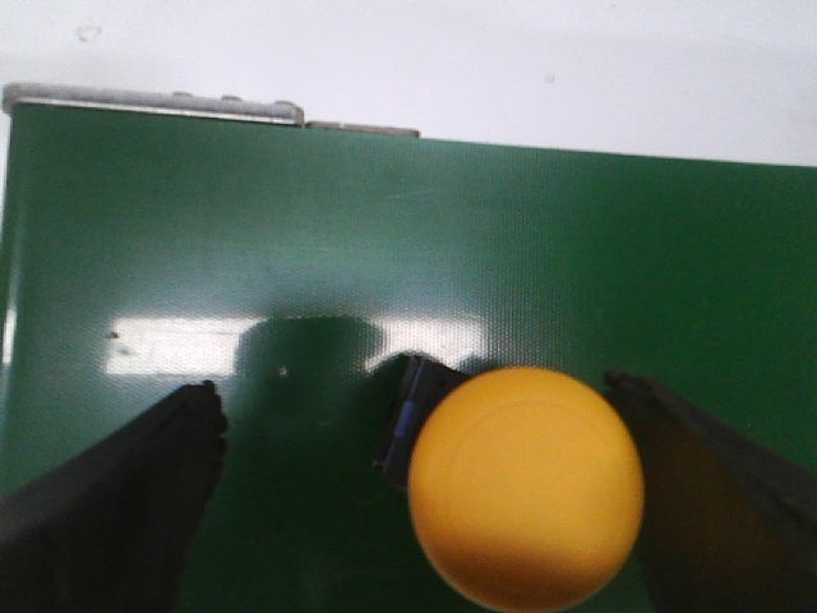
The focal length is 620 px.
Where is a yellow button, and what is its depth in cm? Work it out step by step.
Location: (526, 479)
Endpoints: (409, 490), (642, 490)
Size in pixels = 642 − 409 = 233 px
Physical size ≈ 3.8 cm
Distance = focal length × physical size ÷ size in pixels = 620 × 3.8 ÷ 233 = 10.1 cm
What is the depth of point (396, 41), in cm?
25.3
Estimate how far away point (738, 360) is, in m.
0.184
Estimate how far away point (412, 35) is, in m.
0.255
